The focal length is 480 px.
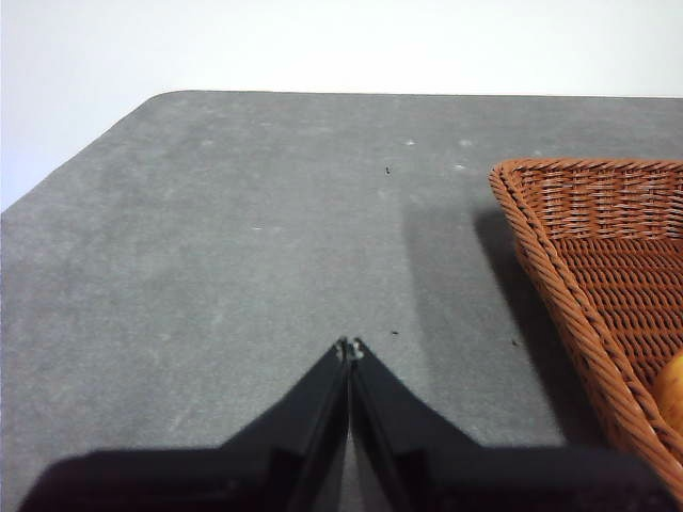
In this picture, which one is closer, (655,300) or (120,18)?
(655,300)

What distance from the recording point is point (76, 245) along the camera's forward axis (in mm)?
386

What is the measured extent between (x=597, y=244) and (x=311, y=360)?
240mm

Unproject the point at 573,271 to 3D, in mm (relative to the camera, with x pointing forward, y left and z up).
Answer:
(346, -159, -10)

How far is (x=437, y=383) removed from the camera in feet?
0.89

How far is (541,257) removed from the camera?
0.27m

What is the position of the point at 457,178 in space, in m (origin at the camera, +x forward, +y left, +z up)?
(0.491, -0.109, 0.079)

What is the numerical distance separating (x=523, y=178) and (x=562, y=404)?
177mm

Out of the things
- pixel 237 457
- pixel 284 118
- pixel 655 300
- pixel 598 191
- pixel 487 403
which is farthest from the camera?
pixel 284 118

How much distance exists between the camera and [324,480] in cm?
9.1

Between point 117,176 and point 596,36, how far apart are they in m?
0.66

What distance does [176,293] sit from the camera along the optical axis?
0.34m

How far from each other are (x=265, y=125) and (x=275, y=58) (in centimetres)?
15.3

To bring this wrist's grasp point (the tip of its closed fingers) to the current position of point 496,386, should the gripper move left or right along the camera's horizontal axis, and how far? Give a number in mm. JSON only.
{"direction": "right", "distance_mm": 82}

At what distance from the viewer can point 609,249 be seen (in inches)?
14.56

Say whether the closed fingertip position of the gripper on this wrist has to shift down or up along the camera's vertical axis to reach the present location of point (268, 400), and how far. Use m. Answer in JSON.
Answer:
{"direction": "down", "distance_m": 0.051}

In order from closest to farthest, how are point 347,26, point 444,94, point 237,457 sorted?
point 237,457 < point 347,26 < point 444,94

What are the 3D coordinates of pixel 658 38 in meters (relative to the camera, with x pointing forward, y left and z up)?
(0.685, -0.437, 0.309)

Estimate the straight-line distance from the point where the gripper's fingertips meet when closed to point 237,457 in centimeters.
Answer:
7.8

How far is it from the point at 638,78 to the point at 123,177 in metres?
0.71

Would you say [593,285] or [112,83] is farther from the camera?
[112,83]

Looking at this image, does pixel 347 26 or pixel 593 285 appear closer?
pixel 593 285

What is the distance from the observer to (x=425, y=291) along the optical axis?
1.116 ft

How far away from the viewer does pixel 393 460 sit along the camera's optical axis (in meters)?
0.07

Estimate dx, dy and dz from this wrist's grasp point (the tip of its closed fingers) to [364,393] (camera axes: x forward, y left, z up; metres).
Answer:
(-0.034, -0.003, -0.001)

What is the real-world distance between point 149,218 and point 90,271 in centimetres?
8.1

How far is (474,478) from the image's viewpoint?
0.05m
